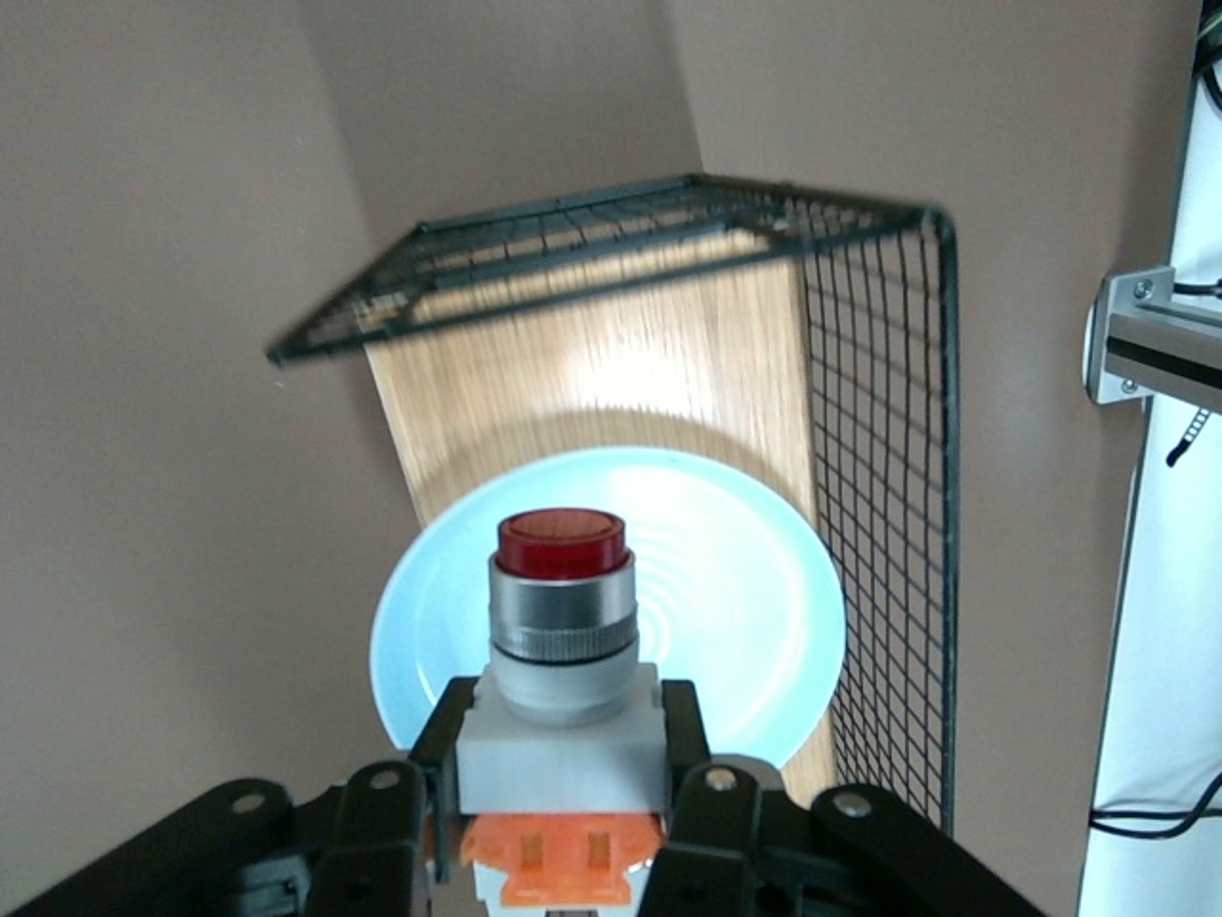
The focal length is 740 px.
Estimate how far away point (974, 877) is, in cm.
9.3
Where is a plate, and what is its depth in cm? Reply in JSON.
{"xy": [739, 600], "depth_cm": 30.1}
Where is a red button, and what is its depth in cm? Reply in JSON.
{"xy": [545, 543], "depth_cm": 12.7}
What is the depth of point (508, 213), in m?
0.385
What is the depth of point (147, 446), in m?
0.413
